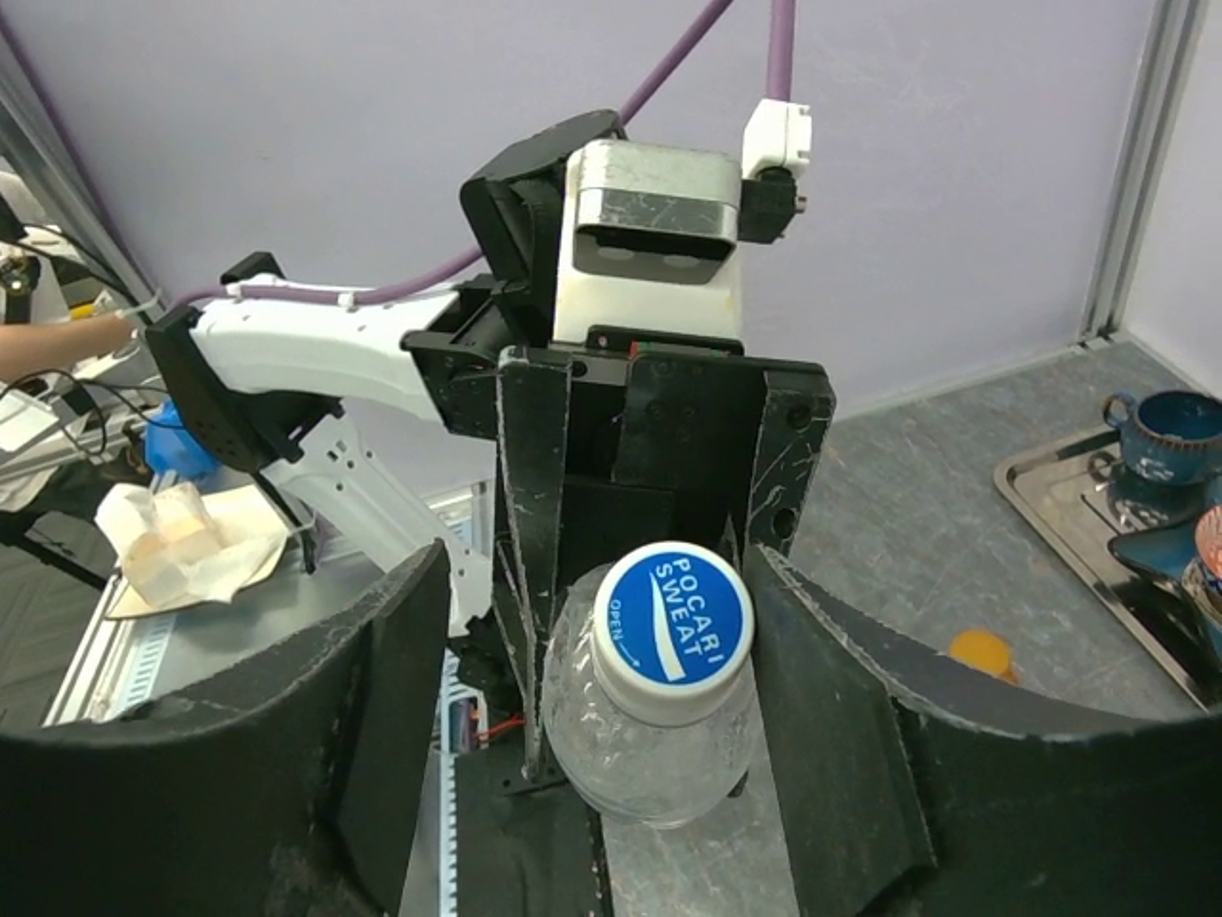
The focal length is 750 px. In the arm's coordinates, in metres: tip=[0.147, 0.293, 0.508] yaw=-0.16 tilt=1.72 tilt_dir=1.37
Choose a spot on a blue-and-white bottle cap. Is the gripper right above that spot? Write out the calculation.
Blue-and-white bottle cap: at (673, 616)
Spot straight below the gripper: below the image
Gap right in the image ~ 0.015 m
Gap up in the image ~ -0.018 m, ignoring height (the point only appears above the landing spot because of the viewpoint)
Image right, in the arm's axes = (cos(yaw), sin(yaw)) = (cos(-0.16), sin(-0.16)) = (0.987, -0.159)
Image up, in the arm's axes = (-sin(yaw), cos(yaw)) = (0.159, 0.987)
Move = gap right * image right + gap up * image up = 0.015 * (0.987, -0.159) + (-0.018) * (0.159, 0.987) = (0.012, -0.020) m
Target = tip + move = (0.147, 0.293) + (0.012, -0.020) = (0.159, 0.273) m
Distance to move = sqrt(0.012**2 + (-0.020)**2) = 0.023 m
Lined up (within 0.02 m)? 0.023 >= 0.02, so no
